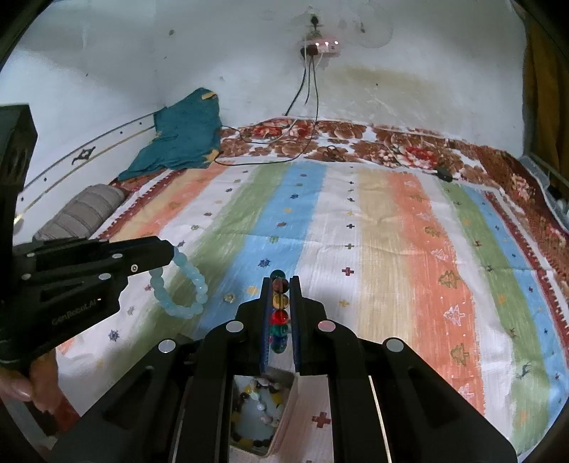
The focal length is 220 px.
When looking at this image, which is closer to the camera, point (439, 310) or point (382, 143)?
point (439, 310)

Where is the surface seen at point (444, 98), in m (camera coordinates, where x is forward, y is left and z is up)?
(0.636, -0.717, 0.602)

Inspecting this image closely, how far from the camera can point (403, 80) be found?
2.199 feet

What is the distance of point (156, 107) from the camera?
99.2 cm

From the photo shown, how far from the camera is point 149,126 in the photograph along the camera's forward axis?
0.979m

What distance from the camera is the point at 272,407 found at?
0.615 feet

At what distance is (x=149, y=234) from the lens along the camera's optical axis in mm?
460

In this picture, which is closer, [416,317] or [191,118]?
[416,317]

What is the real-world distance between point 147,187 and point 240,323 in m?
0.810

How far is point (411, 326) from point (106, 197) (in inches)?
35.46

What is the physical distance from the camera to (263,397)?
0.648 feet

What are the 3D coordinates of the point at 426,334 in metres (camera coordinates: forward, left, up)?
(0.236, -0.202, -0.144)

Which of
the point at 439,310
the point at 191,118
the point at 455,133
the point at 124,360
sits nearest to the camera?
the point at 124,360

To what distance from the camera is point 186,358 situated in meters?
0.061

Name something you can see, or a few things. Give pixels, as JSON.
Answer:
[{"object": "multicoloured bracelet", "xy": [279, 313]}]

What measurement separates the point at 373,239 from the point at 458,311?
212 millimetres

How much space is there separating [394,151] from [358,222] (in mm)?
488

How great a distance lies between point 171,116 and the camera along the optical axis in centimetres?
95.9
